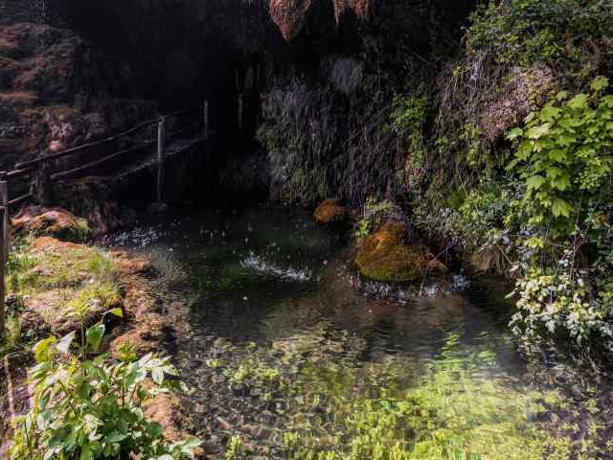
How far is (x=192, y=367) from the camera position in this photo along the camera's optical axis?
14.0 feet

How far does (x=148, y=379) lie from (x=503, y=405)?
322cm

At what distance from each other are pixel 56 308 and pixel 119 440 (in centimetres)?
342

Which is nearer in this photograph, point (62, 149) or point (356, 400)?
point (356, 400)

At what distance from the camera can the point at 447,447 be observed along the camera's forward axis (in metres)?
3.08

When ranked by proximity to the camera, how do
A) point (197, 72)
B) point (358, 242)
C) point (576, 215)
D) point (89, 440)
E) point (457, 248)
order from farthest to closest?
point (197, 72) > point (358, 242) > point (457, 248) > point (576, 215) > point (89, 440)

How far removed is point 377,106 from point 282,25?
2.51 metres

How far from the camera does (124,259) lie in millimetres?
7627

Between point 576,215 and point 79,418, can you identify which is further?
point 576,215

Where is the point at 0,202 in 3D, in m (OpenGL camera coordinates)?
(-4.46, 0.40, -6.03)

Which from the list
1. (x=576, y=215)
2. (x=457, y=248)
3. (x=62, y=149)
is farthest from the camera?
(x=62, y=149)

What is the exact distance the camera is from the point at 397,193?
776cm

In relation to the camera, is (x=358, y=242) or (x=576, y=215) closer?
(x=576, y=215)

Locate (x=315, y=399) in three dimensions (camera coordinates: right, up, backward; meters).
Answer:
(0.09, -1.57, -3.74)

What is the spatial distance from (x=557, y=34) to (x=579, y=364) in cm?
365

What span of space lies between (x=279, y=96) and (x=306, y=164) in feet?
8.21

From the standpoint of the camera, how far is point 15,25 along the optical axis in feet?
44.6

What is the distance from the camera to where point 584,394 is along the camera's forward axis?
3488mm

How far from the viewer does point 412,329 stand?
16.3 ft

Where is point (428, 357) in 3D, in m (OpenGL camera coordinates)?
(1.34, -1.40, -4.33)

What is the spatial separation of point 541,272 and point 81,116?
12863mm

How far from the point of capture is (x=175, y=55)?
16246 mm

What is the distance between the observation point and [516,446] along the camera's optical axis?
3033 mm
